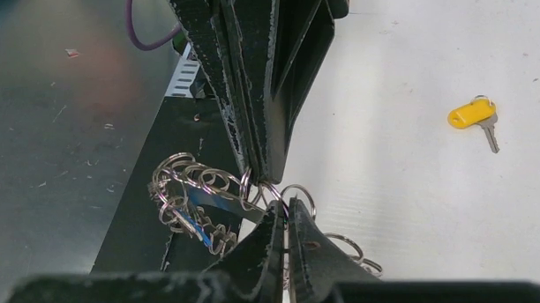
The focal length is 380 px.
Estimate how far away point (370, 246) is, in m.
0.333
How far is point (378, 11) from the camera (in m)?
0.469
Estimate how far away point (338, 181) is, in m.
0.366
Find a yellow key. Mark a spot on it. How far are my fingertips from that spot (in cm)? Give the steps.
Where the fingertips would meet: at (286, 209), depth ≈ 14.9 cm
Yellow key: at (480, 109), depth ≈ 37.5 cm
Forward = object depth - fingertip depth = 37.5 - 14.9 = 22.6 cm
Right of the fingertips ≈ 19.0 cm
Down from the fingertips ≈ -7.1 cm
Distance = √(forward² + right² + down²) = √(22.6² + 19.0² + (-7.1)²) = 30.4 cm
